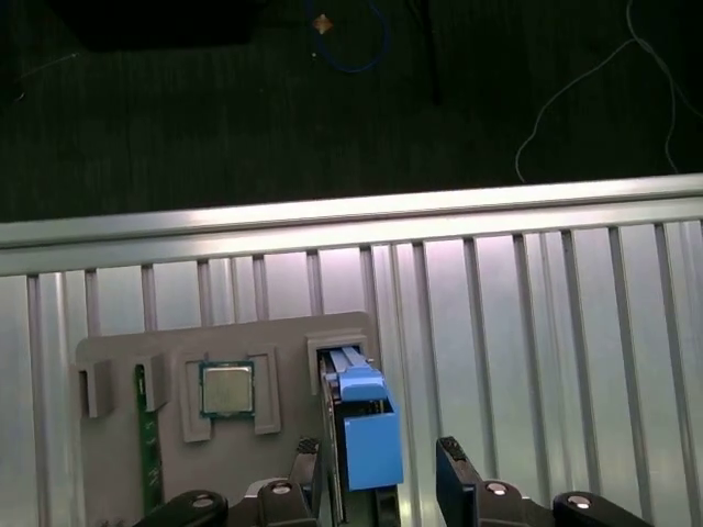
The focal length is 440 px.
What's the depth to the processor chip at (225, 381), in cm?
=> It's roughly 28.9 centimeters from the lens.
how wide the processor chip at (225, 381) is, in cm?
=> About 3.4 centimeters.
